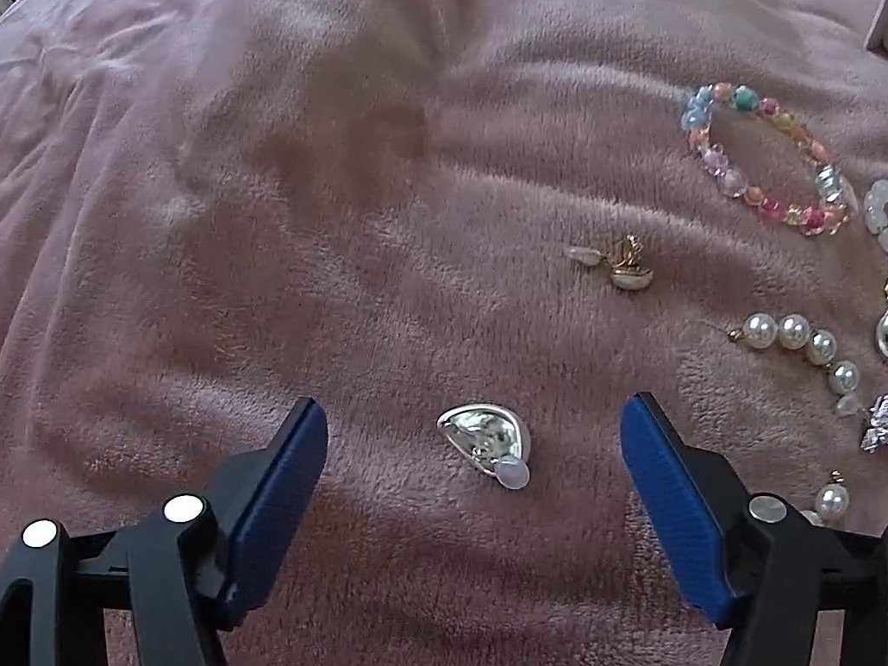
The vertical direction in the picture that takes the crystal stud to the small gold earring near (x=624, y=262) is up.
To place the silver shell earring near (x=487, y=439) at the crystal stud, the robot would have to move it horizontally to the right in the image.
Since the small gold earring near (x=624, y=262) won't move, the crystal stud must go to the left in the image to meet it.
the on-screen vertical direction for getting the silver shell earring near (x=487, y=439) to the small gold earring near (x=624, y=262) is up
